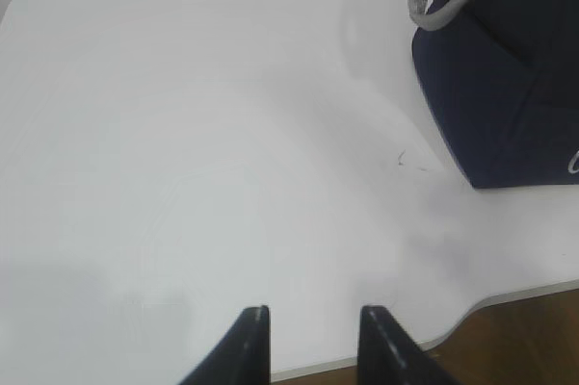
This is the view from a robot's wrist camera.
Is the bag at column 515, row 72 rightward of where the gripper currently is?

Yes

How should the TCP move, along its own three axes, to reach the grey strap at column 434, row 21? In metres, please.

right by 0.101, up by 0.080, forward by 0.319

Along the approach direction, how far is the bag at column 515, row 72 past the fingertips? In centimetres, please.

24.7

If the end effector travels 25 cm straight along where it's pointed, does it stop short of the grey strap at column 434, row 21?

Yes

